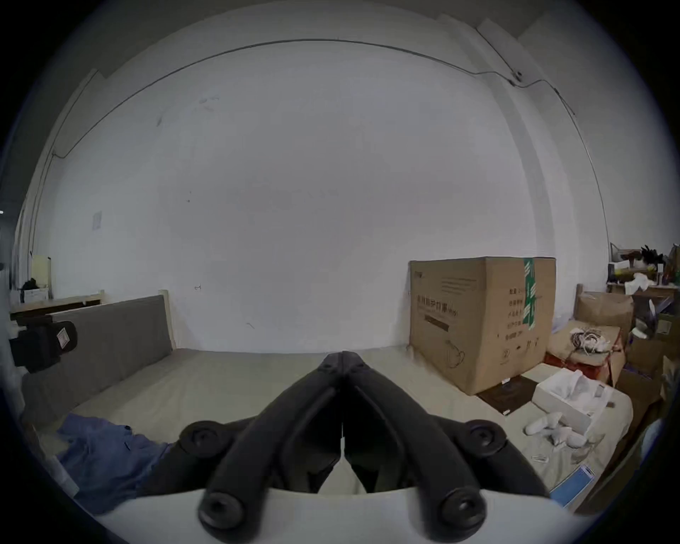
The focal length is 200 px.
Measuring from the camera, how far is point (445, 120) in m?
1.107

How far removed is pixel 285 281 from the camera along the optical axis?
42.19 inches

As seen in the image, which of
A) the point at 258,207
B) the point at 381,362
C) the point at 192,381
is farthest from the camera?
the point at 258,207

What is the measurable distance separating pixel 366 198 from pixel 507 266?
0.810m

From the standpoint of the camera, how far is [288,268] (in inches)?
42.20

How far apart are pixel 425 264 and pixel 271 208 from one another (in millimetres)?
882

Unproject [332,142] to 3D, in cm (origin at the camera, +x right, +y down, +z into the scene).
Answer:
(-4.9, -79.6, 106.4)

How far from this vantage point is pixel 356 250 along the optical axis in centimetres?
110.4

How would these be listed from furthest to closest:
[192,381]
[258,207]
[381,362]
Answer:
1. [258,207]
2. [381,362]
3. [192,381]

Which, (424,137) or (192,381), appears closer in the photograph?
(192,381)

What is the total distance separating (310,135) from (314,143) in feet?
0.225

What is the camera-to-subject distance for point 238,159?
1020 mm

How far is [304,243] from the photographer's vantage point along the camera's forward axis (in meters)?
1.077

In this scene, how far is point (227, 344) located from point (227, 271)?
1.444 ft

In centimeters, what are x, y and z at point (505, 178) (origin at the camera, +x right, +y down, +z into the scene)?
(137.1, -77.6, 116.9)

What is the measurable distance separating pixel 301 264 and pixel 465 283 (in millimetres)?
798

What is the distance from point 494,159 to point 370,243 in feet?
4.393

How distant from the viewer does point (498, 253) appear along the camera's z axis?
1194 mm

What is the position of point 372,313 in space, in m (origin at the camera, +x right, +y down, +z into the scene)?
(0.183, 0.233, 1.122)

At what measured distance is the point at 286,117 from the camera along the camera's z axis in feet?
3.383

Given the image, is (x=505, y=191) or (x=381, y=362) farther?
(x=505, y=191)

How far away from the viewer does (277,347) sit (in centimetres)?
106.9
